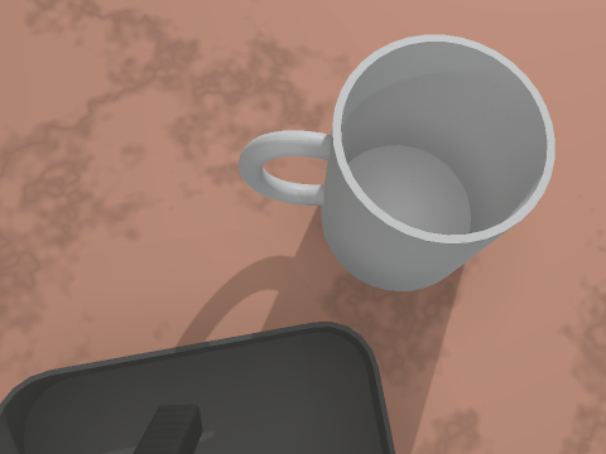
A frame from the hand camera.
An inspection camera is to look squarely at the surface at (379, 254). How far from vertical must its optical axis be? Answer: 90°.
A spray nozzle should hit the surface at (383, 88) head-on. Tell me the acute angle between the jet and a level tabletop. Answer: 0°.
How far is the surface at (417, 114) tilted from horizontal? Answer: 90°.
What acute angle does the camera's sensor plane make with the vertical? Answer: 74°.
